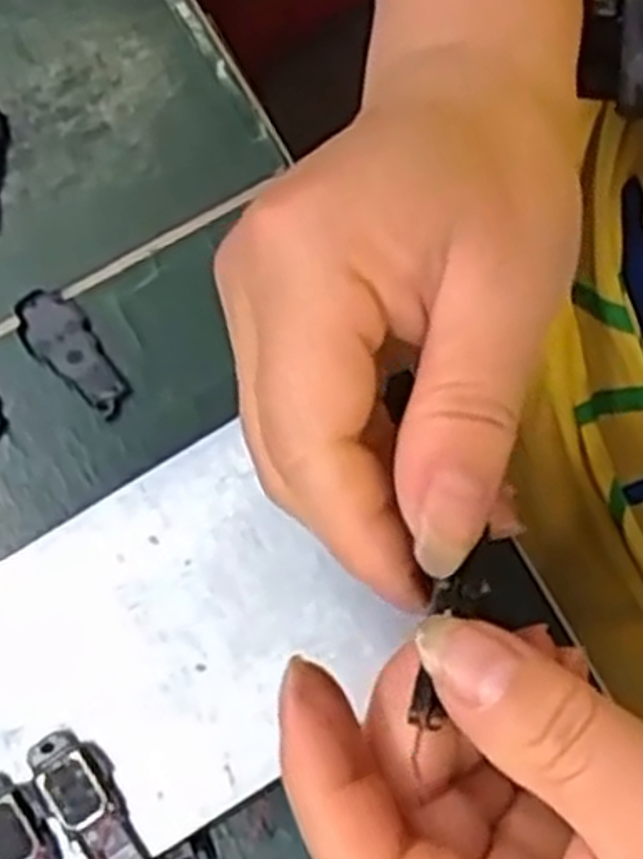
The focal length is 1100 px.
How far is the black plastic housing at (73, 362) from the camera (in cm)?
29.2
